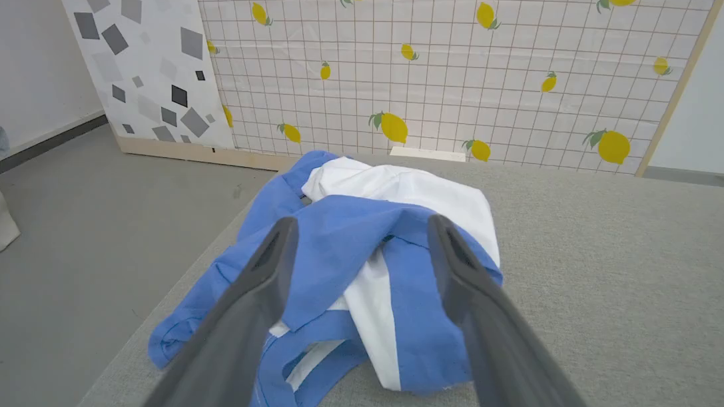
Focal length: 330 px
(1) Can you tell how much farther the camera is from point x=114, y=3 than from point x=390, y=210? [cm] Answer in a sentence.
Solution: Depth difference is 73 centimeters.
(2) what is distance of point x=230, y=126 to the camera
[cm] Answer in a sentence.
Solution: It's about 113 centimeters away.
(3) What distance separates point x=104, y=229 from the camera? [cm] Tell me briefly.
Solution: Estimated at 98 centimeters.
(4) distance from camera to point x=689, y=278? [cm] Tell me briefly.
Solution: Close to 28 centimeters.
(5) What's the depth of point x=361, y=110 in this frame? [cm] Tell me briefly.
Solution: Maybe 99 centimeters.
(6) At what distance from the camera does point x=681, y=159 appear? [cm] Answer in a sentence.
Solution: I'd estimate 103 centimeters.
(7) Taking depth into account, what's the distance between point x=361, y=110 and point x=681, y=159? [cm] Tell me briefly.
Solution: Best guess: 102 centimeters.
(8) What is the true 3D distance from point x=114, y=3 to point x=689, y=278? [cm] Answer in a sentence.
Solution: They're about 143 centimeters apart.
